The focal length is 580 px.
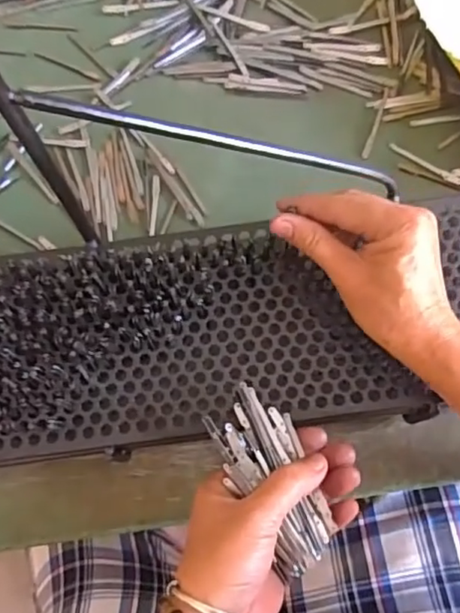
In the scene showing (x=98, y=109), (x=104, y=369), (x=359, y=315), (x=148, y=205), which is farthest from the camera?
(x=148, y=205)

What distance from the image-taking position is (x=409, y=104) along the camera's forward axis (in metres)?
0.516

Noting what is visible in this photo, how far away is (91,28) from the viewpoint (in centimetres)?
55.5

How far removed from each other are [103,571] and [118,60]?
45.7cm

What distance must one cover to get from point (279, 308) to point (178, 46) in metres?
0.287

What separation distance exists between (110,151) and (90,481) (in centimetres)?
27.6

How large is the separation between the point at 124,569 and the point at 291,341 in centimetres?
27.9

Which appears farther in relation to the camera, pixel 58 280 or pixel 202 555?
pixel 58 280

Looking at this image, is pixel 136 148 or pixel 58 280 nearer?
pixel 58 280

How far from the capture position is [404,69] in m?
0.526

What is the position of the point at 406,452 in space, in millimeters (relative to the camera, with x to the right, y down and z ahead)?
(134, 111, 431)

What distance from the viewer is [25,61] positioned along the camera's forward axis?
54.7 centimetres

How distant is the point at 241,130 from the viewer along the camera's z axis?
0.521m

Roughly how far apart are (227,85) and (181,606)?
42.1 cm

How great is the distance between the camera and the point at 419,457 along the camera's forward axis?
0.429 m

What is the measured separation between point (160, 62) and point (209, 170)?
0.385ft

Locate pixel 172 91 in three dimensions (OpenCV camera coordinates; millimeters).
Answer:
(-49, -186, 528)

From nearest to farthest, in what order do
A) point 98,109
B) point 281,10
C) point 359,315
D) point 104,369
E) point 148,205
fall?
point 98,109 < point 359,315 < point 104,369 < point 148,205 < point 281,10

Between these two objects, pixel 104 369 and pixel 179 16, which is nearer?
pixel 104 369

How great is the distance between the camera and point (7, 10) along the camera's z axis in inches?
22.16

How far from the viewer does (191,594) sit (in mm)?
292

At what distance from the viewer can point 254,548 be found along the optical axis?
29.9cm

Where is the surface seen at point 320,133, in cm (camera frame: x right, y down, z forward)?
(7.9, -14.8, 51.6)
